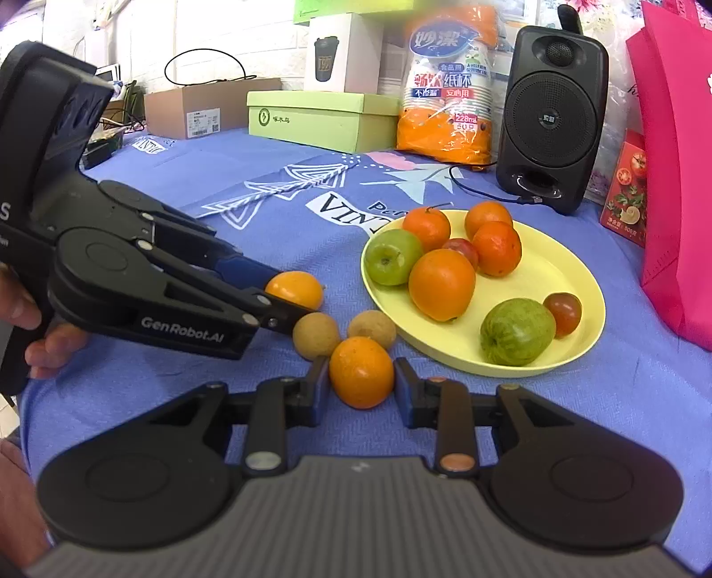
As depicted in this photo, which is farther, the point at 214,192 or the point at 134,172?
the point at 134,172

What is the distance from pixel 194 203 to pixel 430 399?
0.35 m

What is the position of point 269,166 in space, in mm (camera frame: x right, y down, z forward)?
(-126, -170, 438)

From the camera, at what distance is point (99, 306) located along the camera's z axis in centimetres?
7.9

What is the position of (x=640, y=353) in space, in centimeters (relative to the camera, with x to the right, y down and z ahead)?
(21.7, 5.2, 18.3)

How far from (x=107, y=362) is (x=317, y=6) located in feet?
2.19

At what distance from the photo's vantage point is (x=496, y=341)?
17.4cm

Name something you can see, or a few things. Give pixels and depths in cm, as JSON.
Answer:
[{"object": "yellow plate", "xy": [570, 276], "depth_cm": 24.6}, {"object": "black speaker", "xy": [552, 116], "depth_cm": 31.8}]

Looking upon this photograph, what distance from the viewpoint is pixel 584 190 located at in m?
0.34

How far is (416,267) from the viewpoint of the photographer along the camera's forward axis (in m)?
0.21

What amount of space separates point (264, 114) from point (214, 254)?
1.673 ft

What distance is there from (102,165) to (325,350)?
71.9 centimetres

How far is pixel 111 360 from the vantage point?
16.1cm

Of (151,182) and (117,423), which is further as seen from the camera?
(151,182)

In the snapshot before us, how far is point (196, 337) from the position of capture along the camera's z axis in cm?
11.1

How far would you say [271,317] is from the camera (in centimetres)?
16.2

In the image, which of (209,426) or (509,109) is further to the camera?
(509,109)

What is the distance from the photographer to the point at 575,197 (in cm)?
34.6
